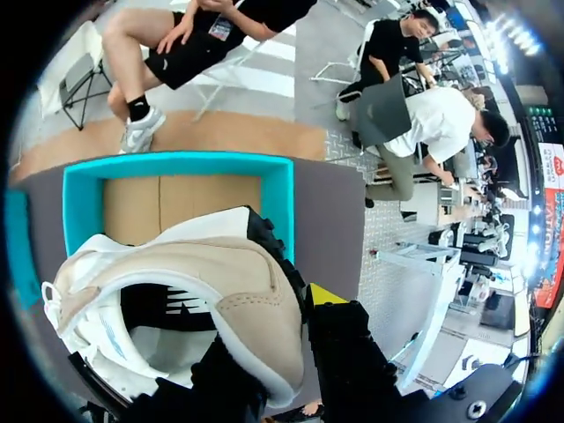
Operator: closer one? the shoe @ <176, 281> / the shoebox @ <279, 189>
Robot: The shoe
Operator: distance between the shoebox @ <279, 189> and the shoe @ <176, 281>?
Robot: 23.9 cm
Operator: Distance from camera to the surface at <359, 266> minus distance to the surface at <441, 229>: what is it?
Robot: -200.8 cm
